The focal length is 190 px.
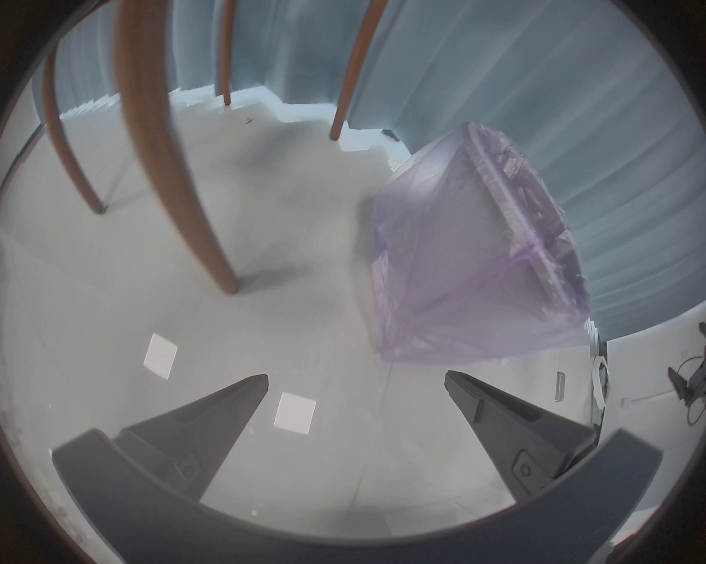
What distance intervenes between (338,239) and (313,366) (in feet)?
0.69

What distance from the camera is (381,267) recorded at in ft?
1.11

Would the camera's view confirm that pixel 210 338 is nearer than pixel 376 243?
Yes

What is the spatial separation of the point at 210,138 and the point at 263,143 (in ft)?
0.44

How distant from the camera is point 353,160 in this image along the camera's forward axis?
0.41 meters

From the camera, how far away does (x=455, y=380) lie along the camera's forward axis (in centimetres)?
8.5

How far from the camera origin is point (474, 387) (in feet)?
0.23

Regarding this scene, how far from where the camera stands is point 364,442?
242 millimetres

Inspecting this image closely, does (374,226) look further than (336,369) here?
Yes

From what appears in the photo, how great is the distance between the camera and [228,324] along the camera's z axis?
241 millimetres

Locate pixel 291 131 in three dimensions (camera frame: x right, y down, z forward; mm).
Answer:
(-152, -373, 381)

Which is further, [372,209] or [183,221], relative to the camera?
[372,209]

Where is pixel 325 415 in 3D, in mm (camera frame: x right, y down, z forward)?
(-39, 192, 240)

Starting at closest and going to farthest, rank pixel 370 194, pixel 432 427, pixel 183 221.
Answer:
pixel 183 221 → pixel 432 427 → pixel 370 194

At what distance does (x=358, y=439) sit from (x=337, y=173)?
499mm

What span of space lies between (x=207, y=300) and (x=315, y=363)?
0.19 meters

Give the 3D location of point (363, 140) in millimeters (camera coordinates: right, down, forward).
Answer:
(29, -391, 450)

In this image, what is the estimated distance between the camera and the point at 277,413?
0.22 m

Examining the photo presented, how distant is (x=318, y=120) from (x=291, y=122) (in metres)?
0.08

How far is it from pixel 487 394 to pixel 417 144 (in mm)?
535

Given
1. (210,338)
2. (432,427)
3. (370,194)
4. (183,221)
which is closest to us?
(183,221)

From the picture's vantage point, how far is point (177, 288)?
240mm

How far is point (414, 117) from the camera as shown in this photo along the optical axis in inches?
14.48
